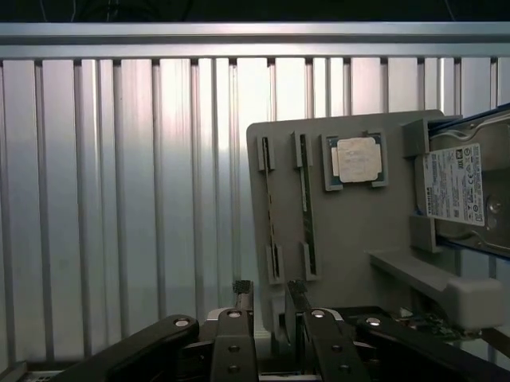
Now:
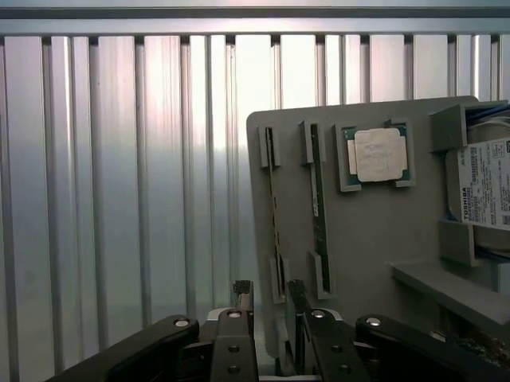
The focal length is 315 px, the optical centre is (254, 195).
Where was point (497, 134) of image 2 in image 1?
[450, 144]
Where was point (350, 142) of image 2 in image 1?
[333, 149]
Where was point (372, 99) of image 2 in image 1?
[353, 111]
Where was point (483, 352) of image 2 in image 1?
[441, 323]
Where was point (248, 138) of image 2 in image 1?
[247, 146]
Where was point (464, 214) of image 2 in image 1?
[428, 209]
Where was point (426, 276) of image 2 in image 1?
[396, 260]
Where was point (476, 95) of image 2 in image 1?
[442, 108]
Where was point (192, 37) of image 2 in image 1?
[200, 60]
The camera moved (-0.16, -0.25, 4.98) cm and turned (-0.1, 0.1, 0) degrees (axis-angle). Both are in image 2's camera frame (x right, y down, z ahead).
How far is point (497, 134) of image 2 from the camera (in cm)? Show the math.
In image 1: (450, 144)
Lens distortion: small
Without the rotation = (450, 144) rotated by (0.1, -0.1, 0) degrees = (449, 143)
Parallax in x = 449 − 497 = -48 px
Pixels from centre = 449 − 254 = 195 px
Depth = (focal length × move right − pixels from centre × move ahead) / parallax = (315 × (-0.16) − 195 × 4.98) / (-48) = (-50.4 − 971.1) / (-48) = -1021.5 / (-48) = 21.3 cm
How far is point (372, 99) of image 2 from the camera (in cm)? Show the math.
In image 1: (353, 111)
Lens distortion: small
Without the rotation = (353, 111) rotated by (0.1, -0.1, 0) degrees = (352, 110)
Parallax in x = 352 − 372 = -20 px
Pixels from centre = 352 − 254 = 98 px
Depth = (focal length × move right − pixels from centre × move ahead) / parallax = (315 × (-0.16) − 98 × 4.98) / (-20) = (-50.4 − 488.04) / (-20) = -538.44 / (-20) = 26.9 cm
